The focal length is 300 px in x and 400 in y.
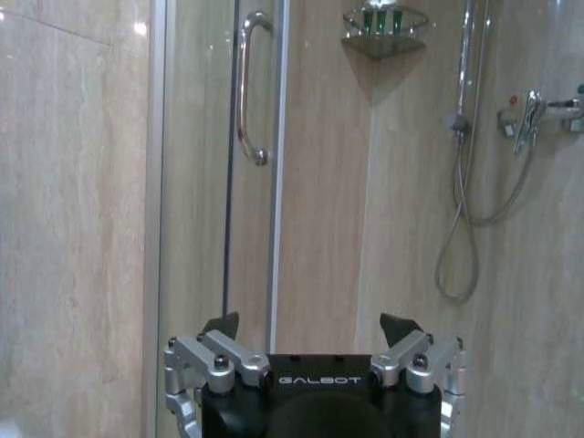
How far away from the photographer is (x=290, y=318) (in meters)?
1.074

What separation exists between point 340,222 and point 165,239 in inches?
26.83

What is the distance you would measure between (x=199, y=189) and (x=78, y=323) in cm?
36.0

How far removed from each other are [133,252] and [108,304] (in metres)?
0.106

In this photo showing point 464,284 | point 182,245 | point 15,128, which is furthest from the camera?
point 464,284

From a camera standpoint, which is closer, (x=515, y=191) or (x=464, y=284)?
(x=515, y=191)

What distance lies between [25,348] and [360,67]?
47.54 inches

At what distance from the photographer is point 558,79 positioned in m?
0.780

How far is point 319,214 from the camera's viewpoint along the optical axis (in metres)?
1.119

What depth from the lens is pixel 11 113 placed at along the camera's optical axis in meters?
0.572

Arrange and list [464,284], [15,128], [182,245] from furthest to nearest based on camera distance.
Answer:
[464,284]
[182,245]
[15,128]

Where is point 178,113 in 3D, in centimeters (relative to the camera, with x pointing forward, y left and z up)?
(74.0, 29.6, 20.6)

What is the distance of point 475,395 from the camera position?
926mm

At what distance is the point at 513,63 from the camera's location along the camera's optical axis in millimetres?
858

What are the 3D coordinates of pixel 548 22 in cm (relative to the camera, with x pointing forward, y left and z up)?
(79.7, -67.9, 40.4)

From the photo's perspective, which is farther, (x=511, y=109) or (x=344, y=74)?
(x=344, y=74)

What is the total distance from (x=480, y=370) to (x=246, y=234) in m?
0.792

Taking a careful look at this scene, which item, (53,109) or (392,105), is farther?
(392,105)

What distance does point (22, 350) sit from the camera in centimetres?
61.2

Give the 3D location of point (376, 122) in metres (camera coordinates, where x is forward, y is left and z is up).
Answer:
(1.232, -0.335, 0.313)

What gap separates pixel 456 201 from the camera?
972 millimetres

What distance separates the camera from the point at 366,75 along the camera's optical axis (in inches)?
47.61

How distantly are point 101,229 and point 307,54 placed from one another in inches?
29.36
